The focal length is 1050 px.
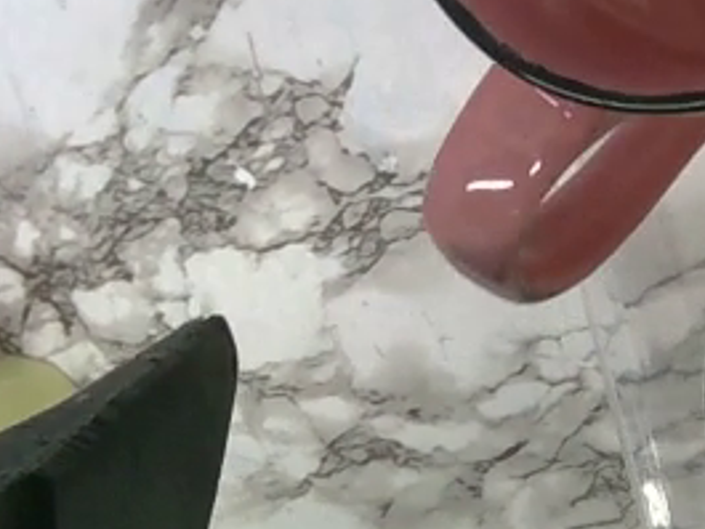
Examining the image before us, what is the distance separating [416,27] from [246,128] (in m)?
0.070

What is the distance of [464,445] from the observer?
309mm

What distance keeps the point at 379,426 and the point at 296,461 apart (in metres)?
0.038

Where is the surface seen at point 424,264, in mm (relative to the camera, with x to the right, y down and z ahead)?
(21, 0, 302)

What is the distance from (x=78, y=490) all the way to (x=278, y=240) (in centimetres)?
23.1

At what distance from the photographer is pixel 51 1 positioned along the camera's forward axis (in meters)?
0.368

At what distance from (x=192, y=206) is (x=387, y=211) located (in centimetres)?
7.6

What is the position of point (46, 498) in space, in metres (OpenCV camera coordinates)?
(-0.027, 0.021, 0.098)

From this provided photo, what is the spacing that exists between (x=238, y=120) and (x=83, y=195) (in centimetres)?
7.9

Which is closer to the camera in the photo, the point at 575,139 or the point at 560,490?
the point at 575,139

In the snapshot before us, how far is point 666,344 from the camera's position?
263 millimetres

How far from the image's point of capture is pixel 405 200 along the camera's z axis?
0.301 meters

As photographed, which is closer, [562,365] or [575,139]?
[575,139]

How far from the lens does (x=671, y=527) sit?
27.4 centimetres

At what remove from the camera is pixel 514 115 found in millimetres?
148

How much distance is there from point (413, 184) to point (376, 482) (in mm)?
98

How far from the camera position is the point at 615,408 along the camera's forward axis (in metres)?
0.276

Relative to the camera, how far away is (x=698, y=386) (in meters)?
0.260

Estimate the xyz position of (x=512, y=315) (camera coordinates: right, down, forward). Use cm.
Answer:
(4.5, 1.4, 28.8)

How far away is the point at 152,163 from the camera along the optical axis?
1.171ft
